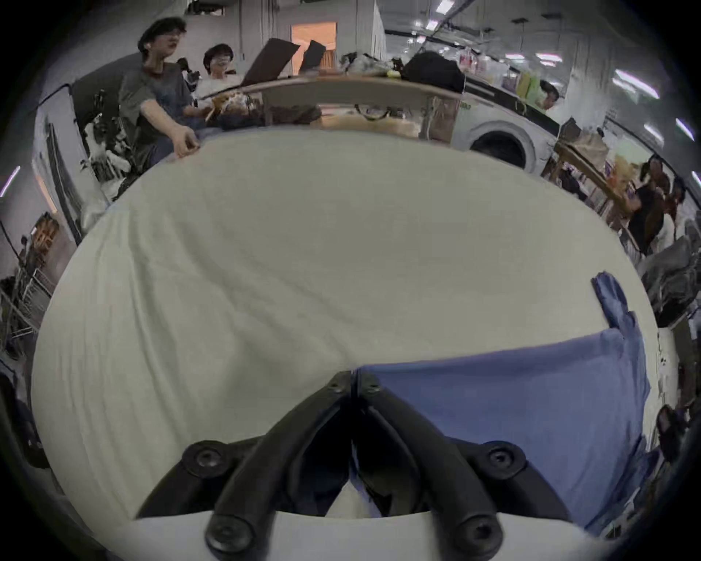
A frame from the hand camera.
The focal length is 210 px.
What is the distance between the camera and the spot at 340,185?
(1) 30 centimeters
(2) 21 centimeters
Answer: (1)
Which is nearer to the camera, would you say: the spot at 187,273 or the spot at 307,405?
(1) the spot at 307,405
(2) the spot at 187,273
Answer: (1)
Estimate the true distance between the spot at 340,185 and the spot at 307,405.
(1) 60 centimeters
(2) 244 centimeters
(3) 121 centimeters
(4) 30 centimeters
Answer: (4)
